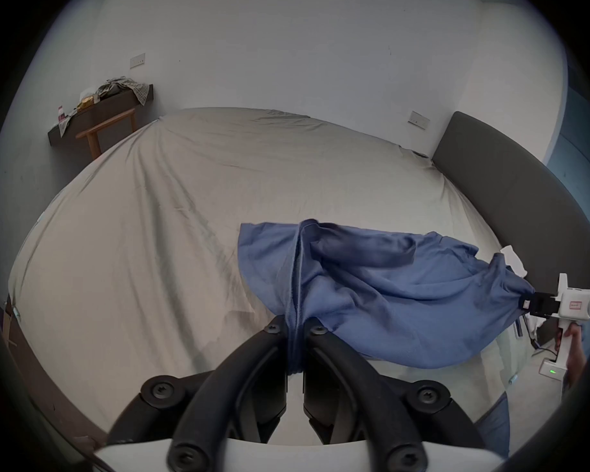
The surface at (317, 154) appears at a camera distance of 24 inches.
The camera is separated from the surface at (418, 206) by 21 inches.
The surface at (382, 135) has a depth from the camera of 44 inches.
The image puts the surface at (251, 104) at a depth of 40 inches.
